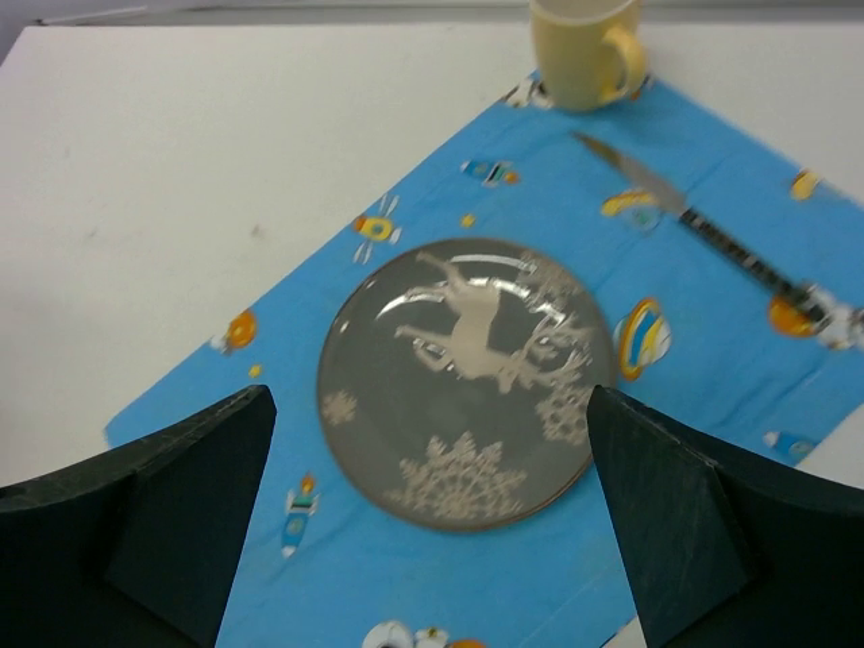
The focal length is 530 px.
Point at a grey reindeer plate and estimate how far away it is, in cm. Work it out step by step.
Position in the image: (466, 354)
Endpoints: (421, 523), (504, 242)
Size in the image = sqrt((504 - 421)^2 + (523 - 242)^2) = 293 px
Physical size: about 20.9 cm
Distance = focal length * physical size / size in the image = 530 * 20.9 / 293 = 37.8 cm
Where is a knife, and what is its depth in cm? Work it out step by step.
Position in the image: (670, 199)
Endpoints: (585, 135), (827, 317)
Size in the image = sqrt((827 - 585)^2 + (317 - 135)^2) = 303 px
Physical size: about 22.2 cm
Distance = focal length * physical size / size in the image = 530 * 22.2 / 303 = 38.8 cm
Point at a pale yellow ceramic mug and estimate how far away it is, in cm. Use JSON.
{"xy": [589, 53], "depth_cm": 38.4}
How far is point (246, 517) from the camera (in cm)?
12.9
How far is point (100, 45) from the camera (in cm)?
65.3
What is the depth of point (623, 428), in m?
0.121
